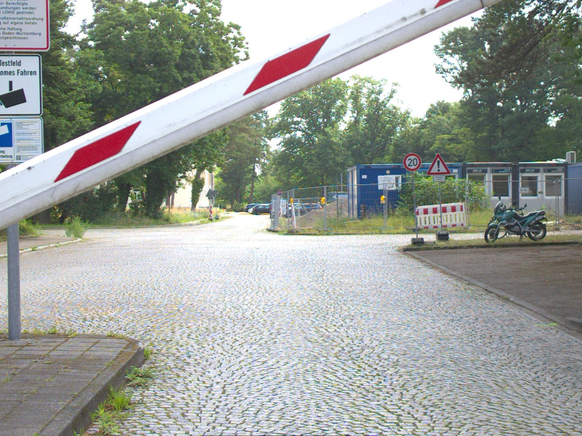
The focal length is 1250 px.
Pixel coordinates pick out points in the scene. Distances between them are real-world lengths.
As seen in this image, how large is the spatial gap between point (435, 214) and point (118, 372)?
41123 millimetres

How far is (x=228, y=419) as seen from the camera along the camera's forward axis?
29.3 feet

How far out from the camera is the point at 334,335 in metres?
14.6

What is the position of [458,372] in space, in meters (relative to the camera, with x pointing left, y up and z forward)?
(-1.56, -1.44, 11.68)

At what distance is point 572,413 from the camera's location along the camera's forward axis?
963 centimetres

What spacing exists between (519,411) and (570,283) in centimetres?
1392

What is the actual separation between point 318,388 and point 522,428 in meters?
2.19

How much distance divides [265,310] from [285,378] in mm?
6559

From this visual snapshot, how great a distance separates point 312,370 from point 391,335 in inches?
129

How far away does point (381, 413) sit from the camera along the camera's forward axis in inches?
369

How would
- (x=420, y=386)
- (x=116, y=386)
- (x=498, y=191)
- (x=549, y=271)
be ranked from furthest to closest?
(x=498, y=191)
(x=549, y=271)
(x=420, y=386)
(x=116, y=386)

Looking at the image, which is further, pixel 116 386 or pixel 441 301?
pixel 441 301

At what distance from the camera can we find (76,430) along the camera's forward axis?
7652mm

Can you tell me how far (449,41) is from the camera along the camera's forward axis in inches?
112

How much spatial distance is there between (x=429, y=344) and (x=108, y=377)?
5.04m

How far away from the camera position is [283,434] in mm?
8380

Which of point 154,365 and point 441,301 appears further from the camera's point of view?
point 441,301

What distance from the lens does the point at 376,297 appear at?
67.3 ft

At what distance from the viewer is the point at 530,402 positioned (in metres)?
10.1

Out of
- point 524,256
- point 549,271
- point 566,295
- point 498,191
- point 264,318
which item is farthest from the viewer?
point 498,191

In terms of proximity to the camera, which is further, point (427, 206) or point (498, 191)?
point (498, 191)

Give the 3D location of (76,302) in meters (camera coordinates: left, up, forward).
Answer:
(3.15, -1.23, 18.31)

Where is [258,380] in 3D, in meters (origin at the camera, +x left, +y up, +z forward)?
(0.28, -1.40, 10.85)
